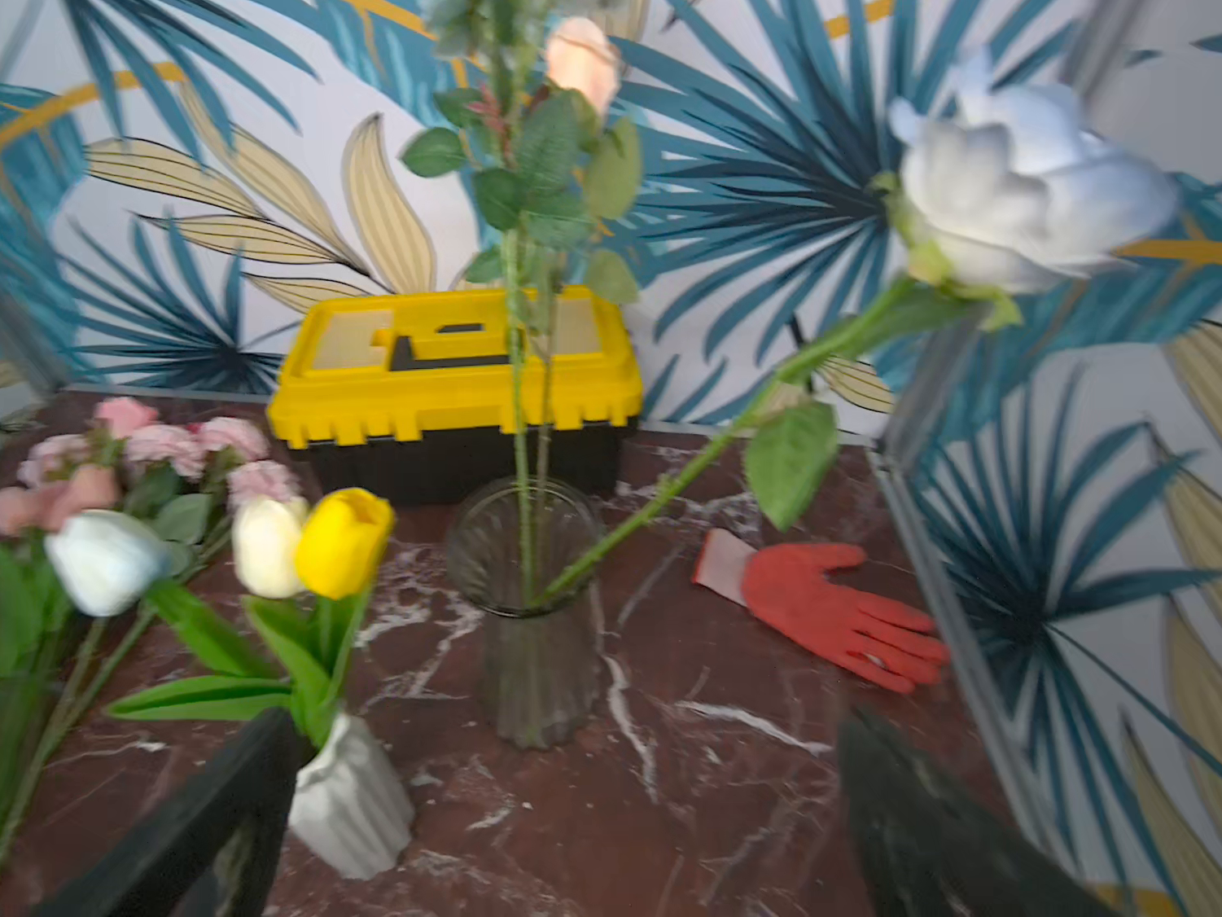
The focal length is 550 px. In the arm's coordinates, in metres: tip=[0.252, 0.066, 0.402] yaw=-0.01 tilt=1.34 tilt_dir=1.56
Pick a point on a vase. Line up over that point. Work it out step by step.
Vase: pixel (530, 725)
Going straight down, the gripper lands: below the image
Gap right in the image: about -0.028 m
Gap up in the image: about 0.149 m
Image right, in the arm's axes = (cos(yaw), sin(yaw)) = (cos(-0.01), sin(-0.01)) = (1.000, -0.010)
Image up, in the arm's axes = (-sin(yaw), cos(yaw)) = (0.010, 1.000)
Move = gap right * image right + gap up * image up = -0.028 * (1.000, -0.010) + 0.149 * (0.010, 1.000) = (-0.027, 0.149) m
Goal = tip + move = (0.252, 0.066) + (-0.027, 0.149) = (0.225, 0.215) m
Distance to move = sqrt((-0.027)^2 + 0.149^2) = 0.151 m
Lined up before moving (within 0.02 m)? 0.151 >= 0.02, so no
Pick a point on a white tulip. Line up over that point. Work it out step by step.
White tulip: pixel (107, 555)
Going straight down, the gripper lands: below the image
Gap right in the image: about -0.196 m
Gap up in the image: about 0.103 m
Image right, in the arm's axes = (cos(yaw), sin(yaw)) = (cos(-0.01), sin(-0.01)) = (1.000, -0.010)
Image up, in the arm's axes = (-sin(yaw), cos(yaw)) = (0.010, 1.000)
Move = gap right * image right + gap up * image up = -0.196 * (1.000, -0.010) + 0.103 * (0.010, 1.000) = (-0.195, 0.105) m
Goal = tip + move = (0.252, 0.066) + (-0.195, 0.105) = (0.057, 0.171) m
Distance to move = sqrt((-0.195)^2 + 0.105^2) = 0.221 m
Lined up before moving (within 0.02 m)? 0.221 >= 0.02, so no
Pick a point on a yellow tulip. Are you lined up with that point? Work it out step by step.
Yellow tulip: pixel (345, 535)
Going straight down, the gripper lands: below the image
Gap right in the image: about -0.091 m
Gap up in the image: about 0.105 m
Image right, in the arm's axes = (cos(yaw), sin(yaw)) = (cos(-0.01), sin(-0.01)) = (1.000, -0.010)
Image up, in the arm's axes = (-sin(yaw), cos(yaw)) = (0.010, 1.000)
Move = gap right * image right + gap up * image up = -0.091 * (1.000, -0.010) + 0.105 * (0.010, 1.000) = (-0.090, 0.106) m
Goal = tip + move = (0.252, 0.066) + (-0.090, 0.106) = (0.162, 0.172) m
Distance to move = sqrt((-0.090)^2 + 0.106^2) = 0.139 m
Lined up (within 0.02 m)? 0.139 >= 0.02, so no
